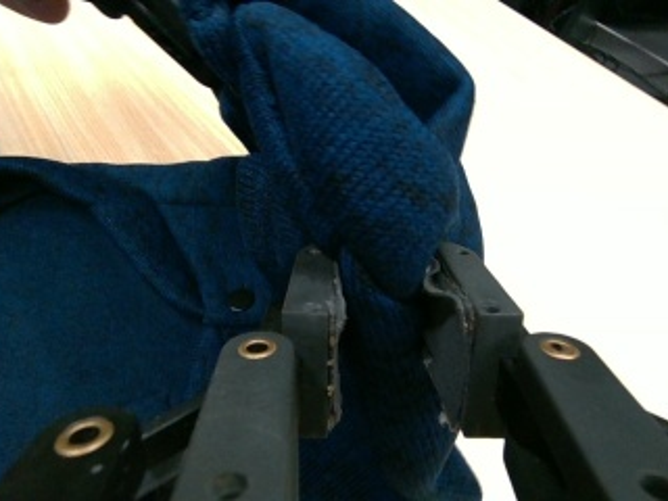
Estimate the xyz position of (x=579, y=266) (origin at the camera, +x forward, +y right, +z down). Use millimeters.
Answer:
(263, 144, 9)

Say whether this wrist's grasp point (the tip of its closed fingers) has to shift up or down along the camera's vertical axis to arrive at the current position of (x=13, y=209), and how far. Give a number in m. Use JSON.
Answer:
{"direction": "up", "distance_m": 0.026}

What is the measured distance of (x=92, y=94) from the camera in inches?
11.44

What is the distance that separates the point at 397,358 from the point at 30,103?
29.1cm

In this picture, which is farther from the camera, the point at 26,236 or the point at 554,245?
the point at 554,245

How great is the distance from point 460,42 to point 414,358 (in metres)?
0.40

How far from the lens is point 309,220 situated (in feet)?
0.31

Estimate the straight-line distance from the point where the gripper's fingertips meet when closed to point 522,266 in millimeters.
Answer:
173

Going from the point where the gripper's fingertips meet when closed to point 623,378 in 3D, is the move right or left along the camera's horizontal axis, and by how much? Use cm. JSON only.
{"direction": "right", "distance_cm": 13.3}

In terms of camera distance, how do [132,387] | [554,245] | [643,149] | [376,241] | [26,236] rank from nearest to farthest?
[376,241] < [132,387] < [26,236] < [554,245] < [643,149]

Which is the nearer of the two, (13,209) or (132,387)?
(132,387)

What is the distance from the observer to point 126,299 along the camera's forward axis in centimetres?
20.4

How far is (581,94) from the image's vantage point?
1.291 feet

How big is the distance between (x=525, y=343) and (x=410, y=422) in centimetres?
4.0

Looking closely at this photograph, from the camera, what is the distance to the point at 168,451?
0.07 m

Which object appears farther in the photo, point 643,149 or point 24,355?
point 643,149

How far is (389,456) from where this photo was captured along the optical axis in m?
0.11

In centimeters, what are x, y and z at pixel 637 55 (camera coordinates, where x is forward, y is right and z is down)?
(189.3, 129.7, -83.3)

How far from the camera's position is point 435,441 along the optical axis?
0.347ft

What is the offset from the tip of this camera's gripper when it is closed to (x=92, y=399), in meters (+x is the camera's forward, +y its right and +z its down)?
(0.066, -0.106, 0.052)

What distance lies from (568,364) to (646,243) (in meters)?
0.28

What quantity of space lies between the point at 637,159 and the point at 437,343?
345mm

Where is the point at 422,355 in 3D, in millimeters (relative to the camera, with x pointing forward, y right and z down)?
(96, 19, 22)

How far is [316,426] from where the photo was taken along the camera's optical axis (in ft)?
0.26

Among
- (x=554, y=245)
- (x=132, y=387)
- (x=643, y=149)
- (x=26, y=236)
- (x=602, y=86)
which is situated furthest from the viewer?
(x=602, y=86)

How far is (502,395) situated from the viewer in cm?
7.7

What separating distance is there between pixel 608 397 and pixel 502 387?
19 millimetres
